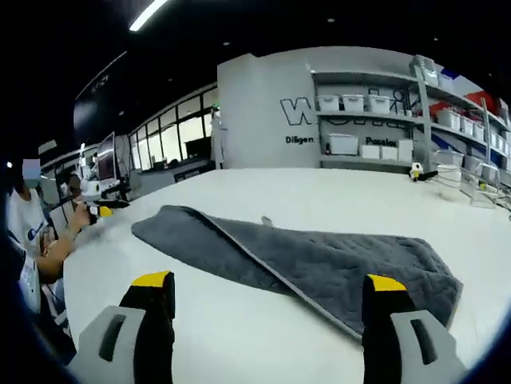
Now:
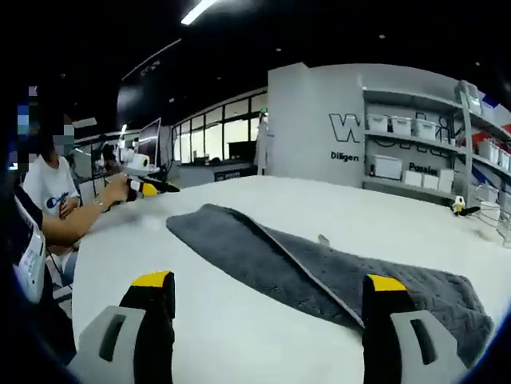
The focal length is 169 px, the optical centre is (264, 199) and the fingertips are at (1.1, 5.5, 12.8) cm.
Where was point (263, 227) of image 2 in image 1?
[211, 218]
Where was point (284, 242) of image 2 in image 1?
[229, 229]
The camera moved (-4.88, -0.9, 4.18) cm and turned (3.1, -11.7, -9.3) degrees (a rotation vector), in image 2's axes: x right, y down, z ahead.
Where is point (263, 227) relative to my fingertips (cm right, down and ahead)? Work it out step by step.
Match in image 1: (211, 218)
Lens distortion: too large to triangulate
Estimated depth ≈ 38.5 cm
Right of the camera = (x - centre x) × depth / focal length = (263 - 264) × 38.5 / 169 = -0.2 cm
Down from the camera = (y - centre y) × depth / focal length = (227 - 199) × 38.5 / 169 = 6.4 cm
Offset = (right, down, depth) - fingertips = (-0.2, 6.4, 38.5) - (1.1, 5.5, 12.8) = (-1.3, 0.9, 25.7) cm
Is that point where the fingertips would close? no
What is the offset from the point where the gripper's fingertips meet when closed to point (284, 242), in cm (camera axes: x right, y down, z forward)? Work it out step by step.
Match in image 1: (229, 229)
Lens distortion: too large to triangulate
Estimated depth ≈ 32.5 cm
Right of the camera ≈ 4.0 cm
Down from the camera ≈ 8.6 cm
Offset = (right, down, depth) - fingertips = (4.0, 8.6, 32.5) - (1.1, 5.5, 12.8) = (2.9, 3.1, 19.7) cm
Is that point where the fingertips would close? no
